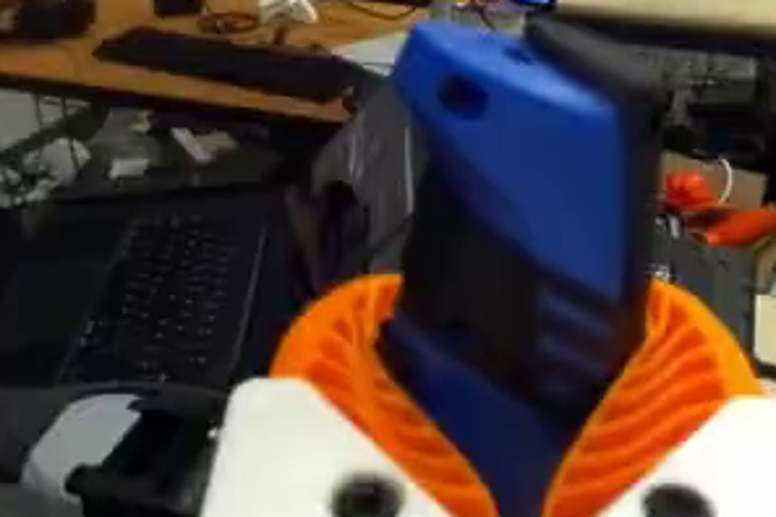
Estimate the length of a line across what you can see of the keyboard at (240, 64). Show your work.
True size ≈ 50.0 cm
Edge pixels: (104, 42), (357, 84)
Size in pixels = √((357 − 104)² + (84 − 42)²) = 256 px
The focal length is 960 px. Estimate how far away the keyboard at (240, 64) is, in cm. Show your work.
Distance = focal length × true size ÷ size in pixels = 960 × 50.0 ÷ 256 = 187.5 cm
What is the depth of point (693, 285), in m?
0.828
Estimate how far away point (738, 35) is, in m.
2.283
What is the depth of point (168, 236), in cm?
95.7
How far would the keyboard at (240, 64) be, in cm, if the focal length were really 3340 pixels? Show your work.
Distance = focal length × true size ÷ size in pixels = 3340 × 50.0 ÷ 256 = 652.3 cm
